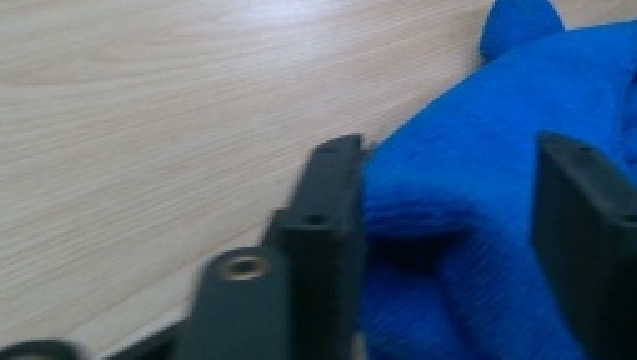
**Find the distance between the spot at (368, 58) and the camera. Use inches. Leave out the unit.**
9.7

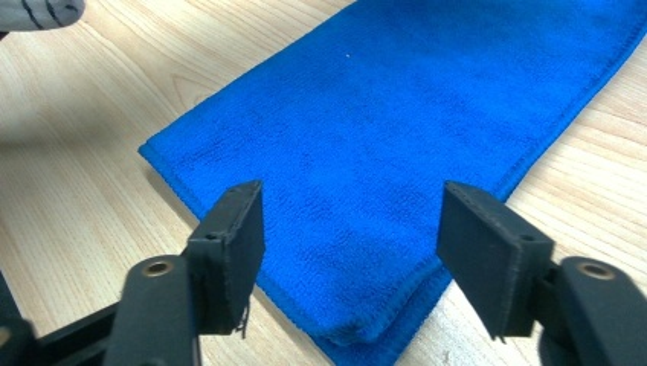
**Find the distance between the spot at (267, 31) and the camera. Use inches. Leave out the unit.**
9.2

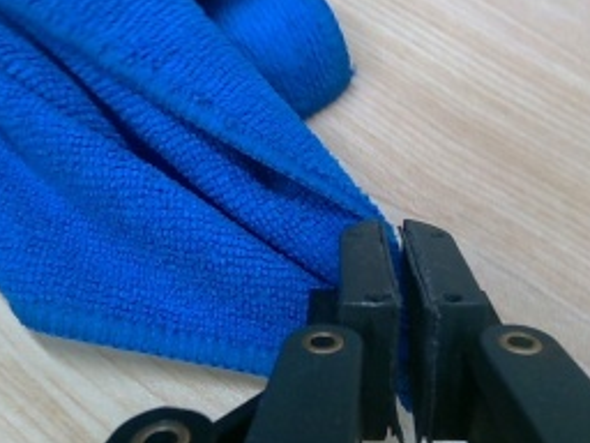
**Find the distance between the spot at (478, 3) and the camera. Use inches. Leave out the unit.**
6.5

